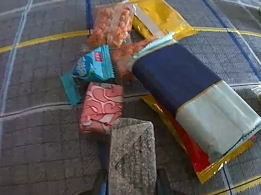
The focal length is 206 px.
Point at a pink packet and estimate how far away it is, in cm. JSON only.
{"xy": [101, 108], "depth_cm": 16.1}
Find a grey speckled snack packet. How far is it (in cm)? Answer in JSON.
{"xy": [131, 162], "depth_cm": 11.6}
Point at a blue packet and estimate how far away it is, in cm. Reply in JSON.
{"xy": [89, 68], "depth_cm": 17.2}
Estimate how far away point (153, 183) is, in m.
0.11
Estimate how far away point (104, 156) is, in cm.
16.7
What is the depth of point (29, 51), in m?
0.22
